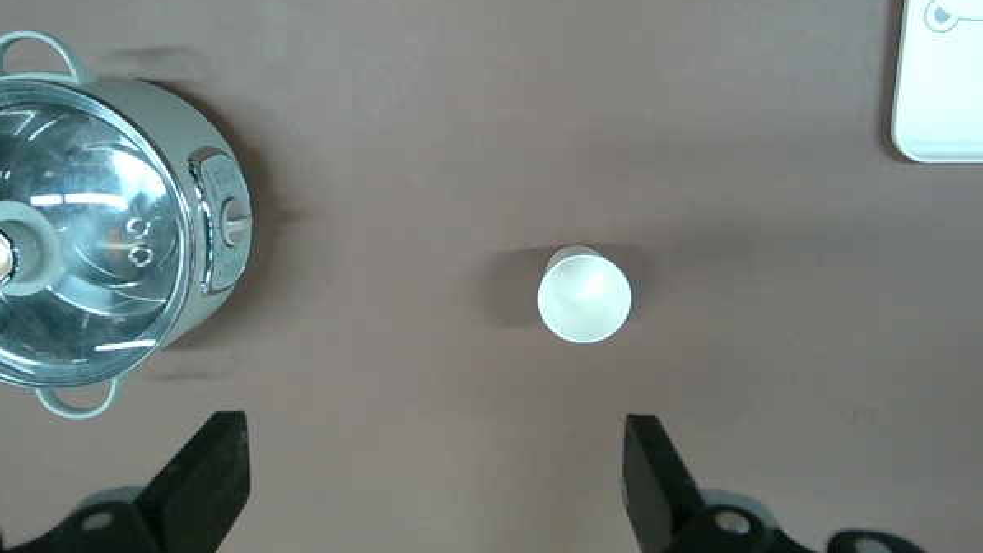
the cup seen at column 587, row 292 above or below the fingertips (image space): Above.
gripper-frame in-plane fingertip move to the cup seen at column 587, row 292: 10.2 cm to the right; 4.0 cm down.
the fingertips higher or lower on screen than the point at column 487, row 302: Lower.
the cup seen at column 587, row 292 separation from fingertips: 38.3 cm.
